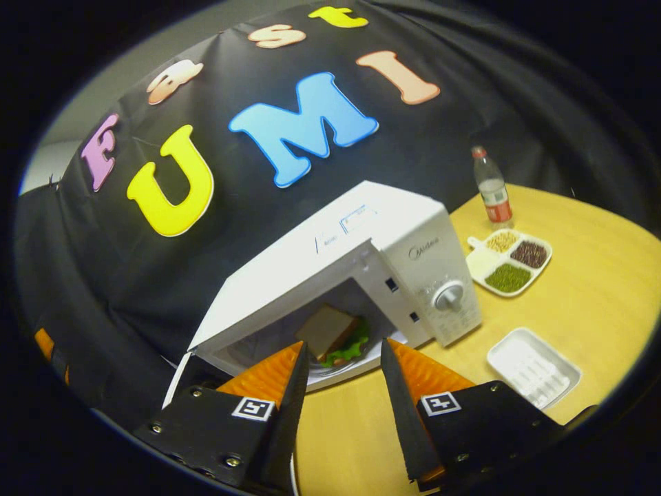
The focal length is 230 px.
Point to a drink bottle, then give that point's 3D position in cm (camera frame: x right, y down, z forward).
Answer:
(493, 191), at (33.3, -13.4, 34.7)

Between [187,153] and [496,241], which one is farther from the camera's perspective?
[187,153]

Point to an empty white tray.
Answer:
(533, 368)

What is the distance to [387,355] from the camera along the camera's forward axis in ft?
0.394

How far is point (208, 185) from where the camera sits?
51.2 centimetres

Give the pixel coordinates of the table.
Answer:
(592,289)

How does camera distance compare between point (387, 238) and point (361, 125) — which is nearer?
point (387, 238)

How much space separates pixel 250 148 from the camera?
1.688 feet

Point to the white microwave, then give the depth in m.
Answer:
(379, 248), 0.205 m

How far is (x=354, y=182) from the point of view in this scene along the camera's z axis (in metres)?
0.586

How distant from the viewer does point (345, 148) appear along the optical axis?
550mm

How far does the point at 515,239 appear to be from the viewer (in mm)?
337

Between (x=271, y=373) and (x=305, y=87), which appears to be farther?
(x=305, y=87)

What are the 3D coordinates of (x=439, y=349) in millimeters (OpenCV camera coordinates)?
(182, 193, 299)

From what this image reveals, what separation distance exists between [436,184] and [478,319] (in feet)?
1.614

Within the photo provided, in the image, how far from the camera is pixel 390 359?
0.364ft

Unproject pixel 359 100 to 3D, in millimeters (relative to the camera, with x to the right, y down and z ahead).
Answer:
(77, -489, 499)

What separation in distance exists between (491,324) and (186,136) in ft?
2.854

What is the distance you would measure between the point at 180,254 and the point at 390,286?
0.621 metres

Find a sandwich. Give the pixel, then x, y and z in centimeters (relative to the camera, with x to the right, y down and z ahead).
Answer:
(332, 333), at (0.3, 17.2, 36.4)

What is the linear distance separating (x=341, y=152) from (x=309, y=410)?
0.705 m

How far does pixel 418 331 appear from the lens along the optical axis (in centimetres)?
29.5
